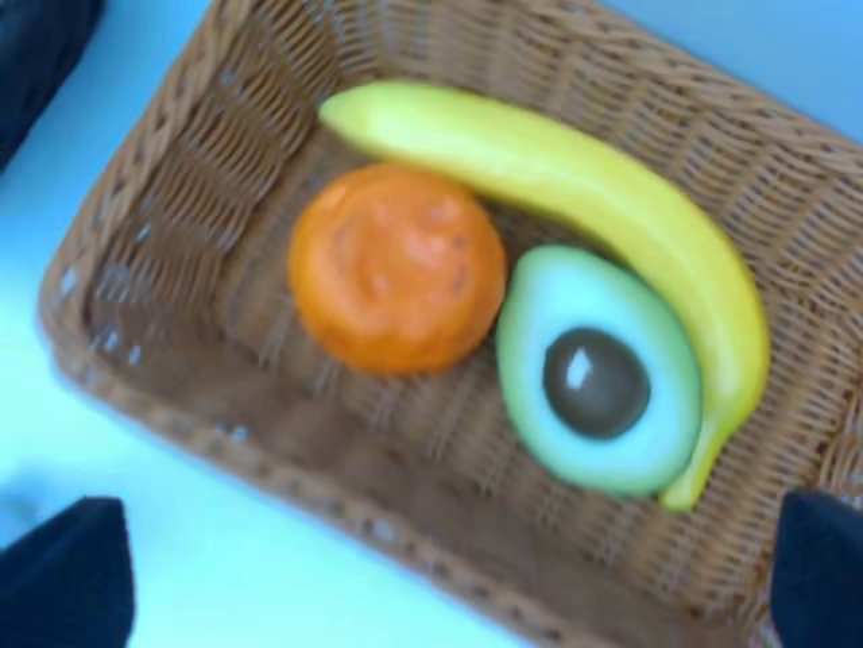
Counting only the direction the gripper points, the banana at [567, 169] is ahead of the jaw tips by 17.8 centimeters.
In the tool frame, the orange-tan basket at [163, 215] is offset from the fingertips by 9.3 centimeters to the left, 0.5 centimeters up and 16.6 centimeters forward.
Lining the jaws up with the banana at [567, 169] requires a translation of 4.2 centimeters to the right and 1.8 centimeters up.
